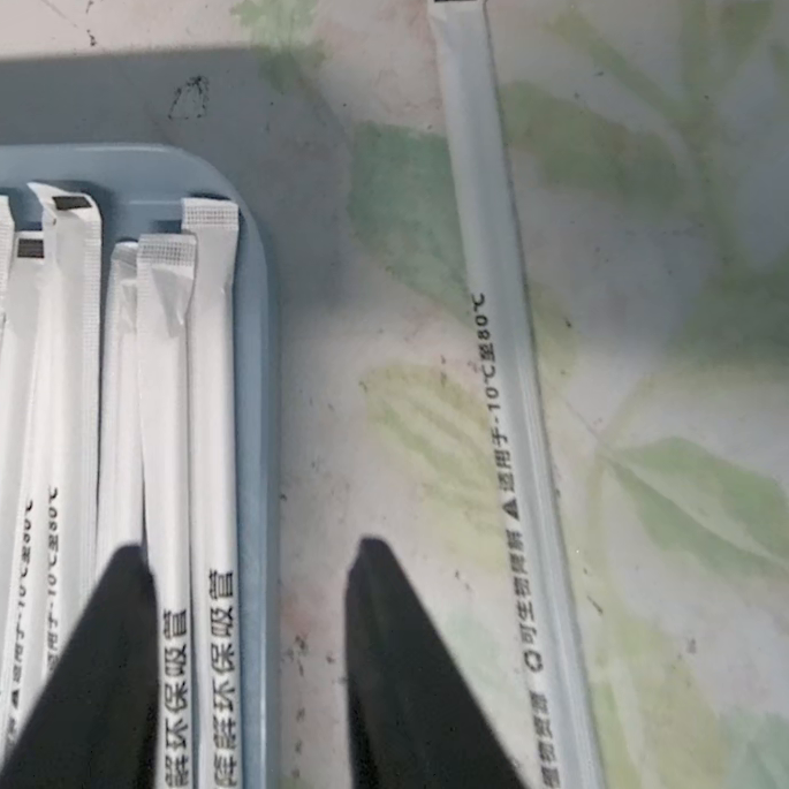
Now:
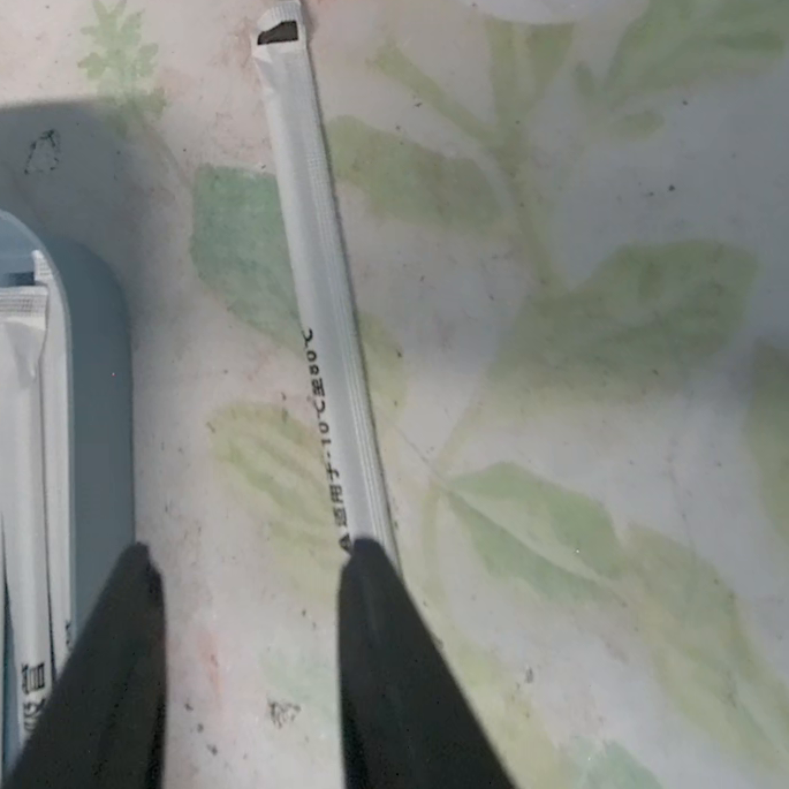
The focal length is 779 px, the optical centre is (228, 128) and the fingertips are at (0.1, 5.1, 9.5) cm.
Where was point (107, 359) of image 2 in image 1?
[258, 312]
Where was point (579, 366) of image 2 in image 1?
[761, 346]
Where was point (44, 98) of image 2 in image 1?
[191, 43]
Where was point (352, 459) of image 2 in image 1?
[519, 425]
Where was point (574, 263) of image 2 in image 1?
[760, 243]
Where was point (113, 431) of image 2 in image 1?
[262, 384]
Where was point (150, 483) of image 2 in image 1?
[297, 438]
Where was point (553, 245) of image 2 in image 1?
[738, 224]
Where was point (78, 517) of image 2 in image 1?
[243, 469]
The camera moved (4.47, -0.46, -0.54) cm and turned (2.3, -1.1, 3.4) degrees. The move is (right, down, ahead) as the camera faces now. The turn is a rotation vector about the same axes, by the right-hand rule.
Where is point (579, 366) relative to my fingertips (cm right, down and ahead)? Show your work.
Same point in image 1: (761, 346)
Lens distortion: small
With the camera's turn undone = (761, 346) rotated by (-2.3, 1.1, -3.4) degrees = (803, 350)
Parallax in x = 803 - 579 = 224 px
Pixels from centre = 803 - 228 = 575 px
Depth = (focal length * move right - pixels from centre * move ahead) / parallax = (779 * 4.47 - 575 * (-0.54)) / 224 = (3482.13 - (-310.5)) / 224 = 3792.63 / 224 = 16.9 cm
Right of the camera: about 7.6 cm
Down from the camera: about 4.8 cm
Offset = (right, down, depth) - fingertips = (7.6, 4.8, 16.9) - (0.1, 5.1, 9.5) = (7.5, -0.3, 7.4) cm
Would the fingertips close on that exact spot? no
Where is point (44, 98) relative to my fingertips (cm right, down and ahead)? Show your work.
Same point in image 1: (191, 43)
Lens distortion: small
With the camera's turn undone = (191, 43) rotated by (-2.3, 1.1, -3.4) degrees = (202, 76)
Parallax in x = 202 - 44 = 158 px
Pixels from centre = 202 - 228 = -26 px
Depth = (focal length * move right - pixels from centre * move ahead) / parallax = (779 * 4.47 - (-26) * (-0.54)) / 158 = (3482.13 - 14.04) / 158 = 3468.09 / 158 = 21.9 cm
Right of the camera = (x - centre x) * depth / focal length = (44 - 228) * 21.9 / 779 = -5.2 cm
Down from the camera = (y - centre y) * depth / focal length = (98 - 128) * 21.9 / 779 = -0.8 cm
Offset = (right, down, depth) - fingertips = (-5.2, -0.8, 21.9) - (0.1, 5.1, 9.5) = (-5.3, -5.9, 12.4) cm
Would the fingertips close on that exact spot? no
